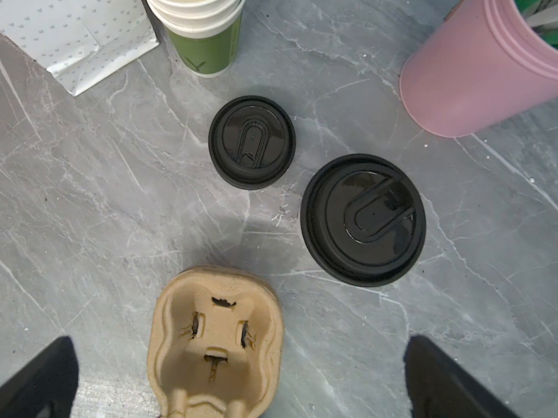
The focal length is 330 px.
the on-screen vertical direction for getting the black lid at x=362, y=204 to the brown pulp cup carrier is down
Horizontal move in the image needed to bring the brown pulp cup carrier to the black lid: right.
